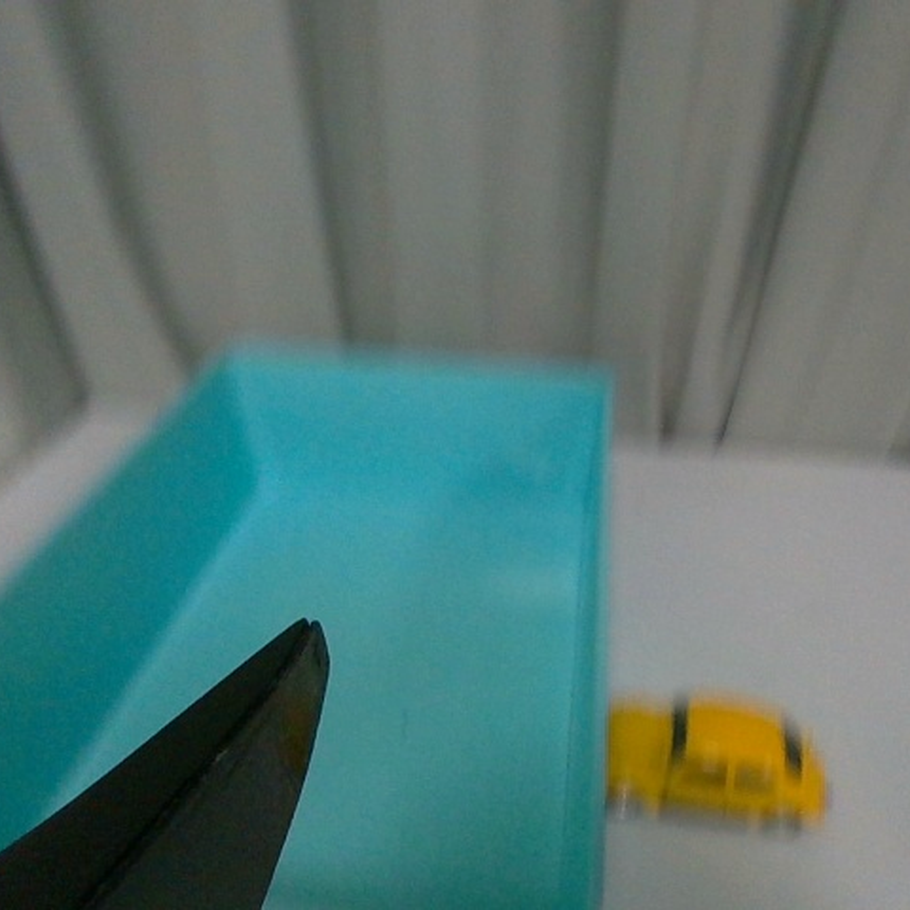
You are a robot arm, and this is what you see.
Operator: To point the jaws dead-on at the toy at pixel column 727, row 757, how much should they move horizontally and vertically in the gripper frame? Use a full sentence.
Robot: The sideways and vertical offset from the gripper's axis to the toy at pixel column 727, row 757 is 2.6 in right and 7.6 in down.
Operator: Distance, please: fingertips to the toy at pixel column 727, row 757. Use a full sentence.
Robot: Right now, the toy at pixel column 727, row 757 is 9.6 in from the gripper tips.
